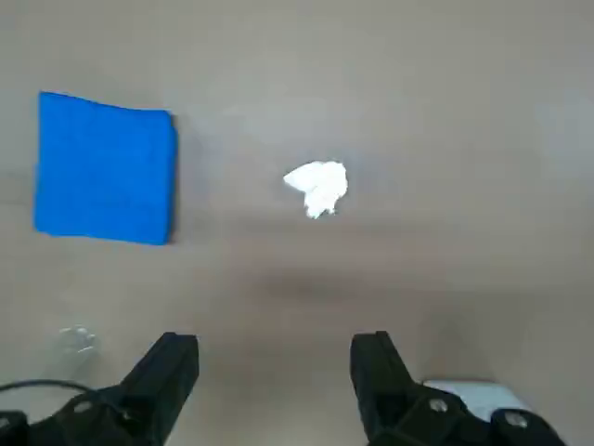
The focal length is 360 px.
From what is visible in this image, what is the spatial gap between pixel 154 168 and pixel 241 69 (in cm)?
18.0

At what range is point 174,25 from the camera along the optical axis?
479 mm

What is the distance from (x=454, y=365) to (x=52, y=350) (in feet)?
2.06

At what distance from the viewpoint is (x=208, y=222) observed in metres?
0.52

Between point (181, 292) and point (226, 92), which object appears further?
point (181, 292)

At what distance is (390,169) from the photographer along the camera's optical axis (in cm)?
51.5

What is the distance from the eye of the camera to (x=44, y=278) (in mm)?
530

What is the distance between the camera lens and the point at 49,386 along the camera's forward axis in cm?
55.8

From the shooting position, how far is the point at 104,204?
0.49 metres

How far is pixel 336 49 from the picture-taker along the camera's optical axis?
48.8 centimetres

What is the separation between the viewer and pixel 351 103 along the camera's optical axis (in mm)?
500

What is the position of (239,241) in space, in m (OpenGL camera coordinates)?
(-0.088, -0.021, -0.527)

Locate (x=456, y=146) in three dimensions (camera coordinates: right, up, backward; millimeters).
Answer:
(224, 115, -512)

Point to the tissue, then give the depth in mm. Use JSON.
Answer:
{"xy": [316, 190], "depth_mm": 514}

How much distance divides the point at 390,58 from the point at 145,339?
54.6 centimetres

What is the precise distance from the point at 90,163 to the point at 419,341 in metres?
0.54
